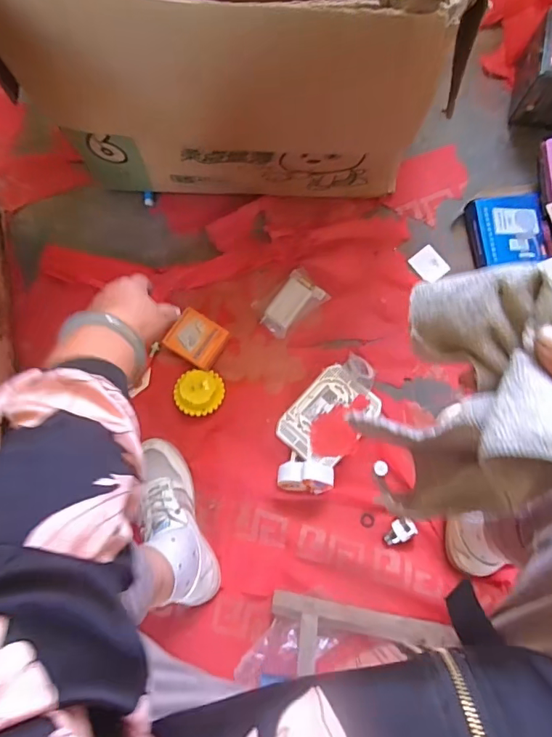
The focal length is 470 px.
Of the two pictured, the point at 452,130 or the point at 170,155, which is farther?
the point at 452,130

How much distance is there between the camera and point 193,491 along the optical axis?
0.710 meters

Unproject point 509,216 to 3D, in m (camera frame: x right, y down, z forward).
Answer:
(0.370, -0.240, 0.749)

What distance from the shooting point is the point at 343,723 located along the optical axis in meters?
0.217

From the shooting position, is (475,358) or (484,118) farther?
(484,118)

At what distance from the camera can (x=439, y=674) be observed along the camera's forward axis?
0.221m

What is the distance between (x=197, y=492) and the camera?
0.719 meters

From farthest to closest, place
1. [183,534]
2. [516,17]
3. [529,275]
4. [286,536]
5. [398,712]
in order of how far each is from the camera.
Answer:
1. [516,17]
2. [286,536]
3. [183,534]
4. [529,275]
5. [398,712]

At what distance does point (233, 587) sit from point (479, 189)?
0.754m

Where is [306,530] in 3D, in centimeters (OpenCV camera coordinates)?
(4.6, 24.3, 70.5)

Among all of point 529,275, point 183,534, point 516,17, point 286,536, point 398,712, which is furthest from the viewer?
point 516,17

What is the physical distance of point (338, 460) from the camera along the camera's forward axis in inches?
27.92

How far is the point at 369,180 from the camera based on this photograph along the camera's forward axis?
2.392 feet

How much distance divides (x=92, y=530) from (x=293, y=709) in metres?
0.143

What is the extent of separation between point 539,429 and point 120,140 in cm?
63.5

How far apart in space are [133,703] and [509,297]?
0.279 metres

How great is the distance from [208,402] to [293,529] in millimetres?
230

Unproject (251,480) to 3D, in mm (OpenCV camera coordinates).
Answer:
(-37, 170, 719)

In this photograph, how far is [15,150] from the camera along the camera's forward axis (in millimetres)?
806

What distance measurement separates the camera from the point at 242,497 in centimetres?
71.5

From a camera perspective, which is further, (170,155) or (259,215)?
(259,215)

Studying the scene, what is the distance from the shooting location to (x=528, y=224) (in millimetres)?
746

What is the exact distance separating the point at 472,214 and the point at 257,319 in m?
0.385
